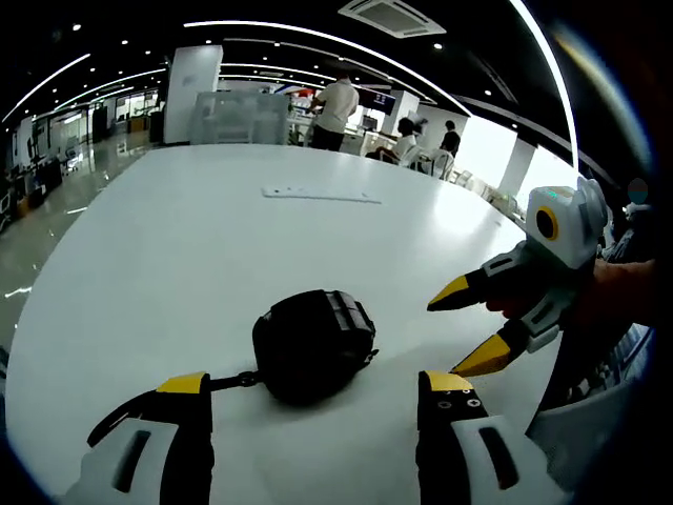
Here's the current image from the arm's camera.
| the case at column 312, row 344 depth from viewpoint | 5 in |
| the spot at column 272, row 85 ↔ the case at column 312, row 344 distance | 266 in |
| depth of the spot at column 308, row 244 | 12 in |
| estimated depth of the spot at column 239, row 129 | 33 in |
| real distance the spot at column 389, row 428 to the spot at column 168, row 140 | 232 in |
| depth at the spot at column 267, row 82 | 174 in |
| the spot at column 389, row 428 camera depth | 6 in |
